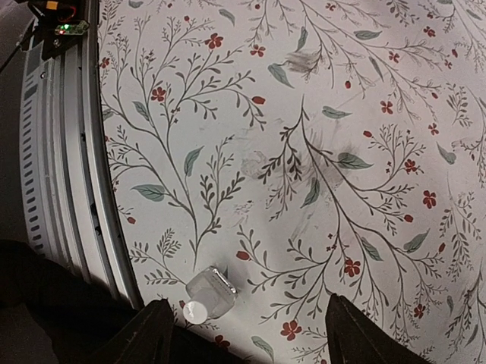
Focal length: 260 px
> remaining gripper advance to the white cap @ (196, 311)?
Roughly 2.9 centimetres.
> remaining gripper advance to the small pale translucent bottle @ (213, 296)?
Roughly 4.8 centimetres.
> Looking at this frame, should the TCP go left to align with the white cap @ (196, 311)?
yes
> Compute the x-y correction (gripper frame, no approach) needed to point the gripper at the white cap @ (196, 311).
Aligning the claw with the white cap @ (196, 311) in the tool frame takes 2.9 centimetres to the left and 4.0 centimetres down.
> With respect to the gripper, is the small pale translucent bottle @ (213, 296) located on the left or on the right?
Easy: left.
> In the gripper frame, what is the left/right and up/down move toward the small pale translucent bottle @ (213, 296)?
Move 2.1 centimetres to the left and 4.8 centimetres down.
